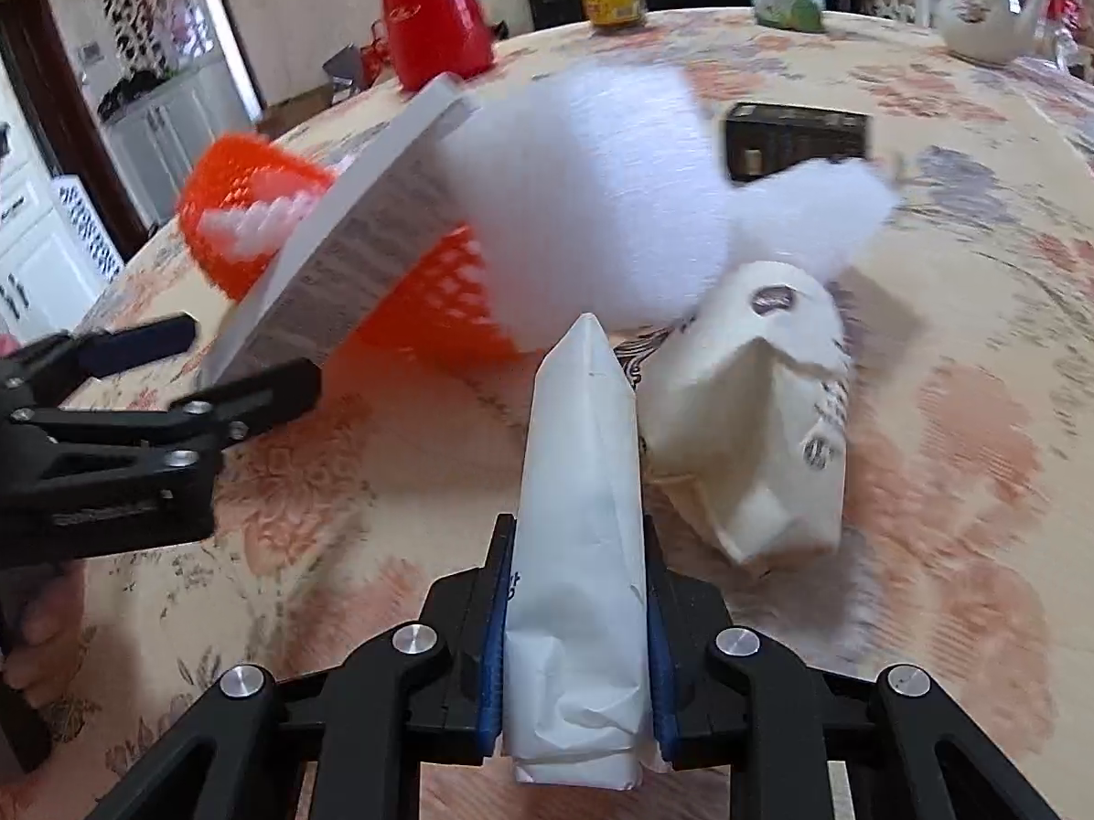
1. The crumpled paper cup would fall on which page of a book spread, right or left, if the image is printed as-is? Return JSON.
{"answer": "right"}
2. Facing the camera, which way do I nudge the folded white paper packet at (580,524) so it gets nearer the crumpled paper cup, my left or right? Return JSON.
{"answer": "left"}
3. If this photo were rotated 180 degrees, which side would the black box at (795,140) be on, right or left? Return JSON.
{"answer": "left"}
